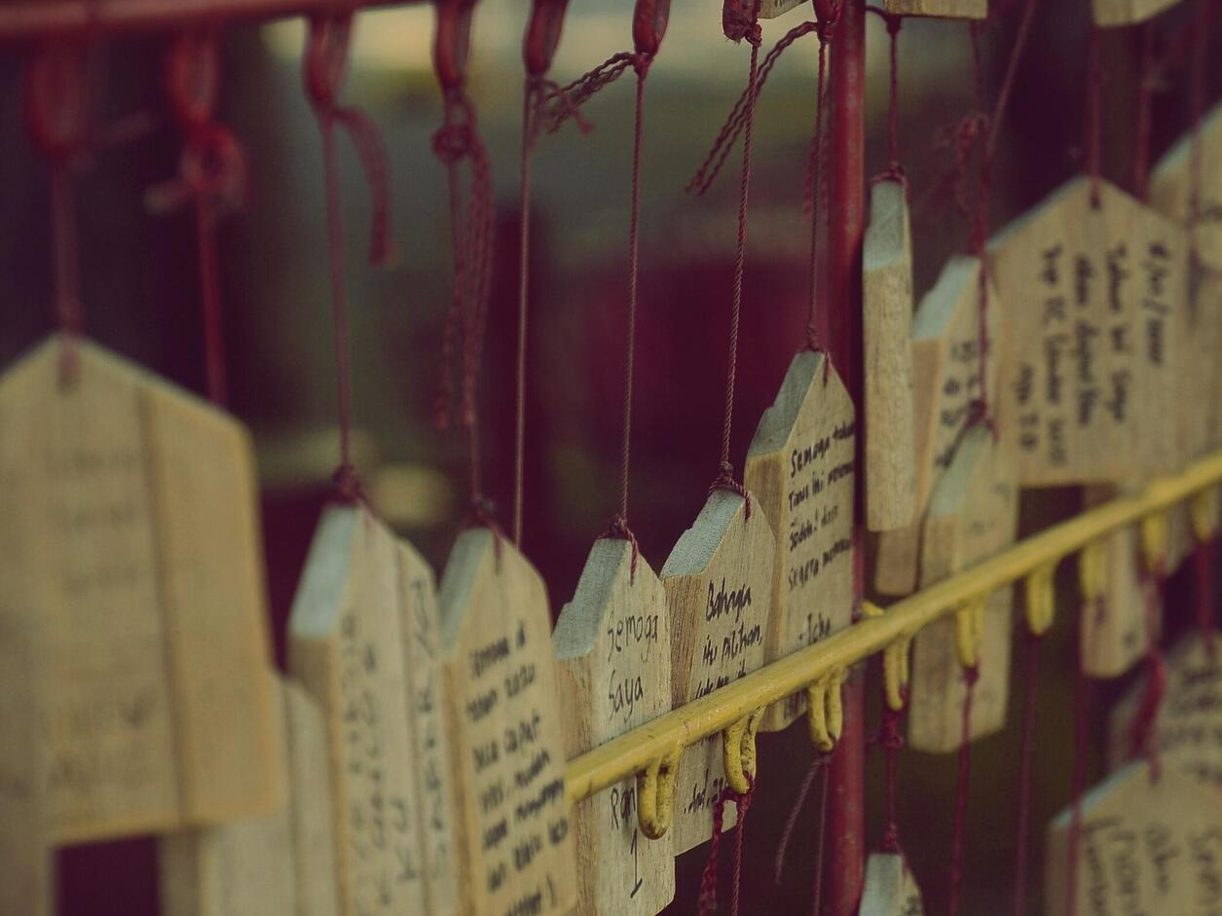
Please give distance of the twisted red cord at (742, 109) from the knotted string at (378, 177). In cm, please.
16.2 cm
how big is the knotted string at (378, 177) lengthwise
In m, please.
0.101 m
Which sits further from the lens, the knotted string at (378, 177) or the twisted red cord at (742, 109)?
the twisted red cord
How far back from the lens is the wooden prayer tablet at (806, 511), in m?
0.751 m
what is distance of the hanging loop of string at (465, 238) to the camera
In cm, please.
65.9 cm
